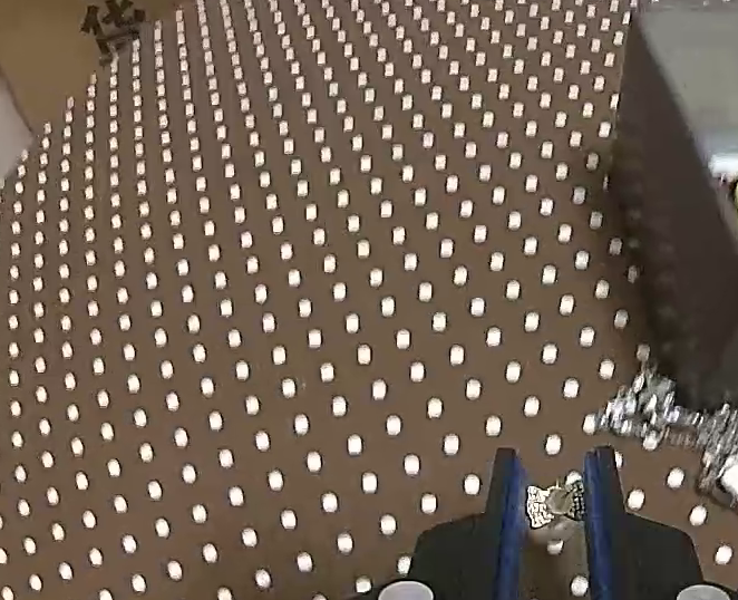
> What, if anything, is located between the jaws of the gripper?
A small, patterned metallic-looking piece
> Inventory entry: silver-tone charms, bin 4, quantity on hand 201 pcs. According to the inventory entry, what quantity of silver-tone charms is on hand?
201 pcs
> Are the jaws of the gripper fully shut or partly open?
Partly open
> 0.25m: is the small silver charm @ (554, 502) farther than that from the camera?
no
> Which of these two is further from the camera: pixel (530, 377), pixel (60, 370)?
pixel (60, 370)
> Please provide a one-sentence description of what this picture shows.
A gripper with dark, blue-lined jaws holds a small metallic-looking piece above a brown surface with white dots, with a dark box-like object and a pile of shiny silvery pieces to the right.
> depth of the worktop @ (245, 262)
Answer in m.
0.227m
